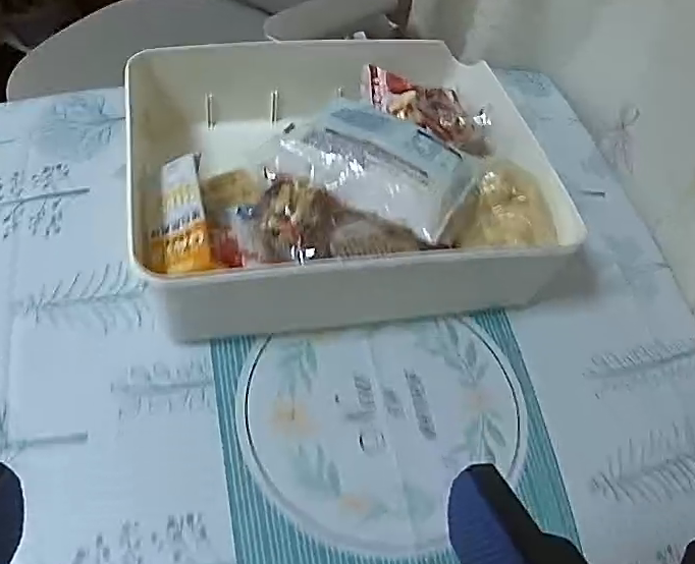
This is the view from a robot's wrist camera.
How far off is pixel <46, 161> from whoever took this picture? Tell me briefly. About 0.512 m from the camera.
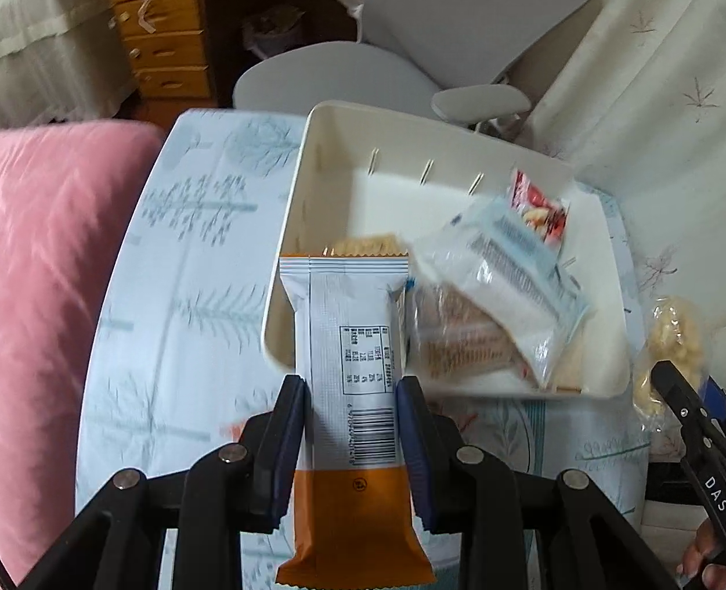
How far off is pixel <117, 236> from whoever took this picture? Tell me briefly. About 0.495 m from the camera.
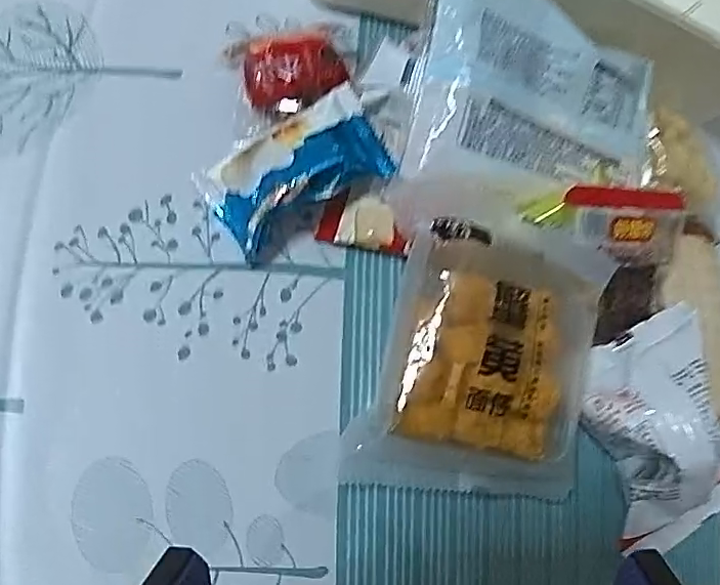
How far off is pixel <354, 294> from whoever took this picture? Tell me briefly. About 0.280 m from the camera.
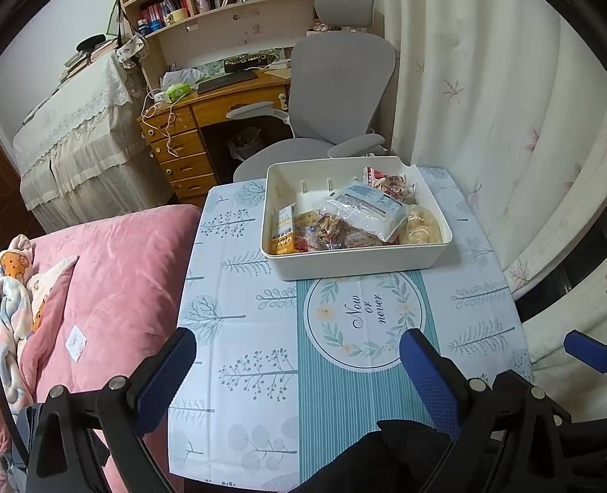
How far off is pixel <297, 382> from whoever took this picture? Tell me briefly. About 0.336 m from the camera.
